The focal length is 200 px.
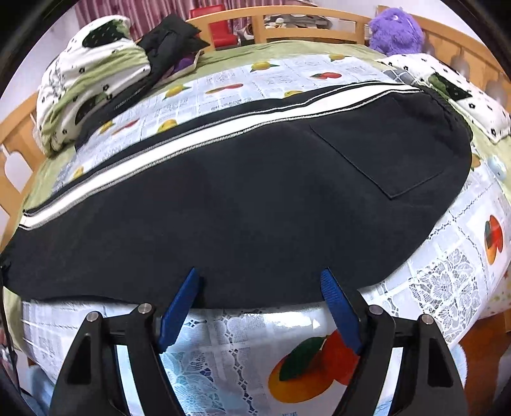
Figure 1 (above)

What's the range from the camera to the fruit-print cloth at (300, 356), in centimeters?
10.7

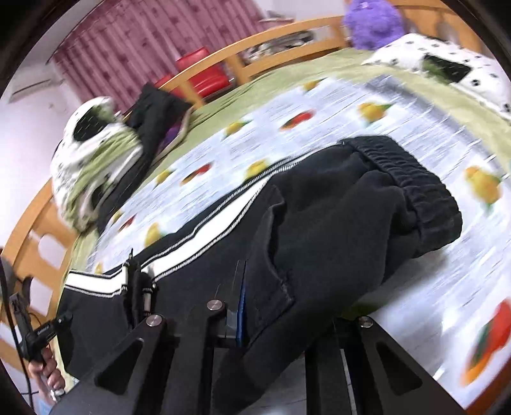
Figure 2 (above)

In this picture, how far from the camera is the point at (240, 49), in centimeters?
71.2

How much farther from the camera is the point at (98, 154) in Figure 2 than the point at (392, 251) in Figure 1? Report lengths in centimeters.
38.5

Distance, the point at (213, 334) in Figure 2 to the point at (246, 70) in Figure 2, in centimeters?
108.8

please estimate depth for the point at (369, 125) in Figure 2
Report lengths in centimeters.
26.7

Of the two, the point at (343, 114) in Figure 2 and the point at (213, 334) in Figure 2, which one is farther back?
point at (343, 114) in Figure 2

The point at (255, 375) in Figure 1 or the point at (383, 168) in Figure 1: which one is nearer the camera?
point at (255, 375) in Figure 1

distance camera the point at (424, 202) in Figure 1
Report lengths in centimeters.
13.7

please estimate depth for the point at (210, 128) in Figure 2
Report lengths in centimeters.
62.1

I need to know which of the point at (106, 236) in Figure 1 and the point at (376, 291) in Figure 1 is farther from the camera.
point at (106, 236) in Figure 1

